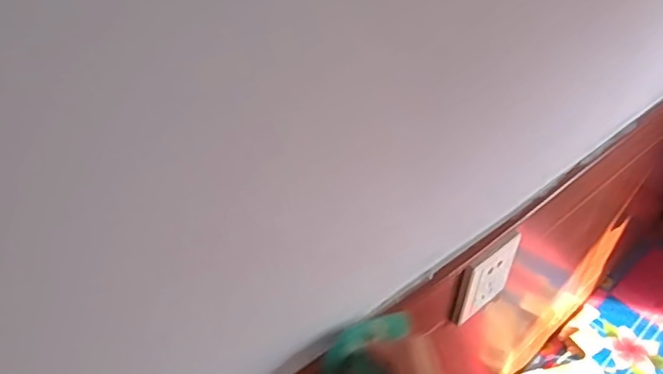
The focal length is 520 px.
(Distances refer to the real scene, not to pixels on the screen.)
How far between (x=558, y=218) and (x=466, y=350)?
1.330 ft

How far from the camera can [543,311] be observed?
106.5 centimetres

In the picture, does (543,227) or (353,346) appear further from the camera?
(543,227)

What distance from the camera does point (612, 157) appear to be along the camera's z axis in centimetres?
99.2

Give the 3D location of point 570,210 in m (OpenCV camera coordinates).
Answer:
(0.527, 0.051, 1.151)

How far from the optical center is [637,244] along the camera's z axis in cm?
119.4

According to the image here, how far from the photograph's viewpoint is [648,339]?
3.461 ft

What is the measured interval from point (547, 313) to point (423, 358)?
2.601 feet

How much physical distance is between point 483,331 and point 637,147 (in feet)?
1.477

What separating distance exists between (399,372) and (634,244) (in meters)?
1.046

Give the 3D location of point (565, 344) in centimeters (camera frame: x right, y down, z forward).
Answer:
(46.2, 31.0, 103.2)

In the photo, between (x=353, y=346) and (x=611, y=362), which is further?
(x=611, y=362)

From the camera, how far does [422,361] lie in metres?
0.370

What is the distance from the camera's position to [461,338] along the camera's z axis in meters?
1.008

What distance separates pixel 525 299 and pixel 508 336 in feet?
0.373

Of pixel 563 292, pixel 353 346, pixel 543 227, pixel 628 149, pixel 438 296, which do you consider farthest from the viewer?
pixel 543 227

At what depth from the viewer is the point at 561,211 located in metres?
1.176

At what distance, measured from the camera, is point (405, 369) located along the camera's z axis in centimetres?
36.3

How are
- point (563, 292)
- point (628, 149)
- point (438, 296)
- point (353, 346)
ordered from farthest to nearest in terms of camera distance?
point (563, 292), point (628, 149), point (438, 296), point (353, 346)

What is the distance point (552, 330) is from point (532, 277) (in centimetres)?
17.8

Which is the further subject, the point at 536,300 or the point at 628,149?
the point at 536,300

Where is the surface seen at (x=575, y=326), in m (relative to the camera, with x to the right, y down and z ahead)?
(0.496, 0.283, 1.061)

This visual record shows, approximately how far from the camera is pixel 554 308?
3.566 feet
